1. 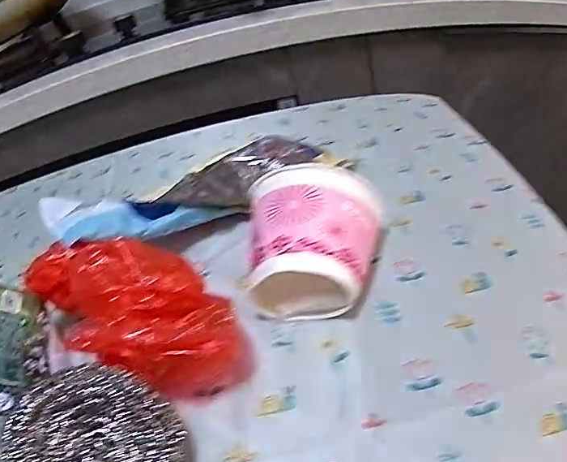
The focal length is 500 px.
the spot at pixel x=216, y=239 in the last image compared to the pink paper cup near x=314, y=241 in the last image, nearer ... pink paper cup near x=314, y=241 in the last image
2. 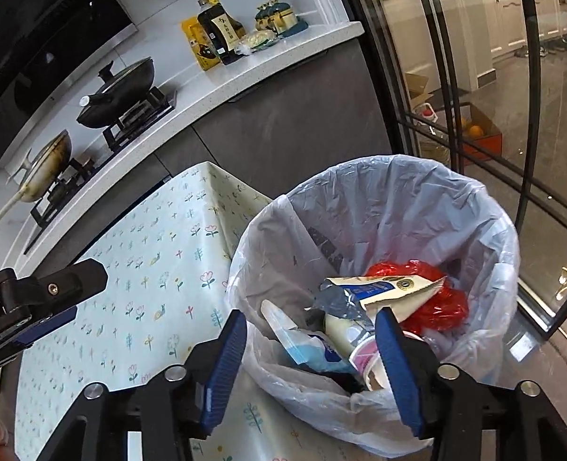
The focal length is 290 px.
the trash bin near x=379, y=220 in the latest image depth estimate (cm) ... 35.8
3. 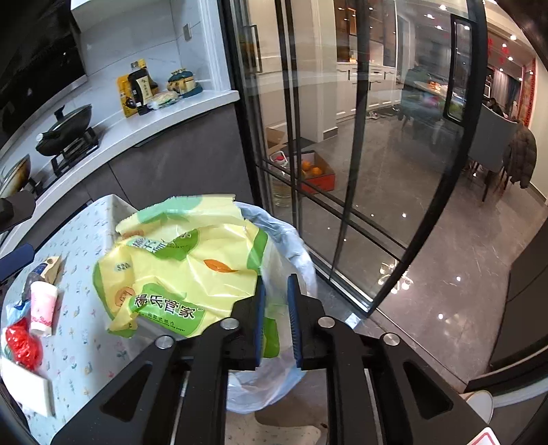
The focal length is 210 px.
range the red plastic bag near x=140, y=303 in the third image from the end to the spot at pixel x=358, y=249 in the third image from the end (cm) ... 11.8
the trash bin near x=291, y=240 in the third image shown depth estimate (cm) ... 24.0
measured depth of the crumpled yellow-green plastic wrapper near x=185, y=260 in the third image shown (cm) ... 13.2
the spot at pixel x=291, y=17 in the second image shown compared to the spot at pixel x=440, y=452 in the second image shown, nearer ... spot at pixel x=440, y=452 in the second image shown
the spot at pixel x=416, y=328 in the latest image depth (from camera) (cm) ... 76.4
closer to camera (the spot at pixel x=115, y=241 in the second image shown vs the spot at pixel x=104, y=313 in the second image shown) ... spot at pixel x=104, y=313 in the second image shown
